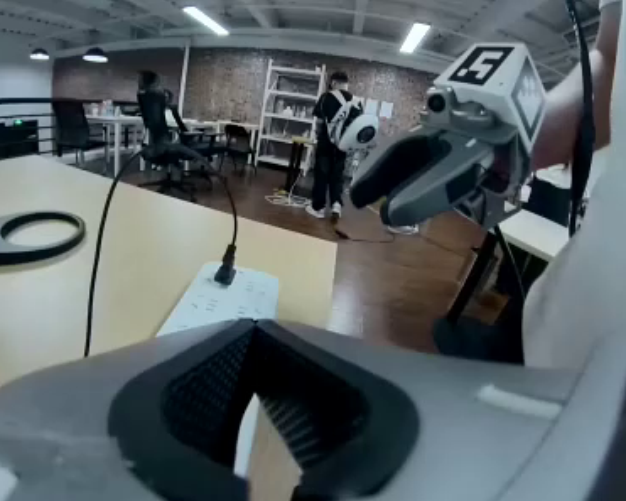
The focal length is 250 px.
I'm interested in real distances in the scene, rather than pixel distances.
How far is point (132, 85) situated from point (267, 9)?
3.124 metres

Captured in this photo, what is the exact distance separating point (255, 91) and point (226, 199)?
2615 millimetres

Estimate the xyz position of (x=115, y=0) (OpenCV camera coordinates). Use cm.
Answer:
(-287.8, -381.5, 192.2)

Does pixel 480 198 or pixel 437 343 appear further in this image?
pixel 437 343

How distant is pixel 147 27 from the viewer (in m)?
2.931

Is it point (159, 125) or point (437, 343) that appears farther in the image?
point (159, 125)

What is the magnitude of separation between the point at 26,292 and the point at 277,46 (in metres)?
4.796

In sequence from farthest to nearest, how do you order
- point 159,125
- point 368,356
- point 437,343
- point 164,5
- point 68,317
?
point 164,5, point 159,125, point 437,343, point 68,317, point 368,356

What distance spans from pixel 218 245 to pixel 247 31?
467.3 cm

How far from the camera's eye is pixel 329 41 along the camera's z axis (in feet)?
11.267

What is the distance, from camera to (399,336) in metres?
1.458

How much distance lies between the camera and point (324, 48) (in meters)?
3.480

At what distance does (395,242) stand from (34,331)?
267.9cm

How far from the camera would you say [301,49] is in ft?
11.419

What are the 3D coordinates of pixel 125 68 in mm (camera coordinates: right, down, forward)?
(-3617, -3559, 3288)

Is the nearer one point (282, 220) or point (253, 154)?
point (282, 220)

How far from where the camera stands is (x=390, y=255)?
2314 mm

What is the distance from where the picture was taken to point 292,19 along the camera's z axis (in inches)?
125.77

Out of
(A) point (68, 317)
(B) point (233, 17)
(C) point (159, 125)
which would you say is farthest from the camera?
(B) point (233, 17)

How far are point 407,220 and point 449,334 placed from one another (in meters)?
1.637

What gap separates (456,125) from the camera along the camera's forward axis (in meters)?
0.199

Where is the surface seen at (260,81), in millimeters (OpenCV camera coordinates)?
(-798, -2933, 3760)

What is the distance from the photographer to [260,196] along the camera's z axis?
2.893 meters
